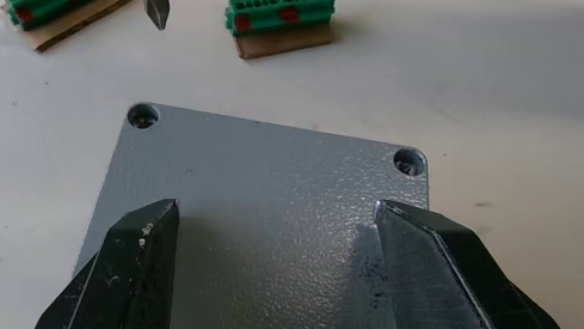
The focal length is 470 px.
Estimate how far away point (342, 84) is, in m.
0.20
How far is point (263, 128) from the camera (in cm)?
11.0
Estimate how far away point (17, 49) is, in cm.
19.8
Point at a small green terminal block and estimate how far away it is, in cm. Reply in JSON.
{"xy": [259, 13], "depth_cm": 19.3}
